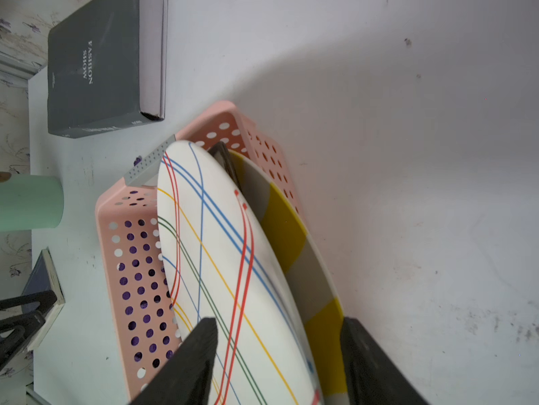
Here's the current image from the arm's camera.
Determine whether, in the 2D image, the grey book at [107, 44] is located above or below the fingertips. Above
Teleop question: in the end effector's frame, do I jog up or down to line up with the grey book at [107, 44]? Up
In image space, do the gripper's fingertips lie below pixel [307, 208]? Yes
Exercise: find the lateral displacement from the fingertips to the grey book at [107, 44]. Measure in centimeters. Left by 24.2 cm
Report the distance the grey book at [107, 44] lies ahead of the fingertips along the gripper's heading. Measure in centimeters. 31.7 cm
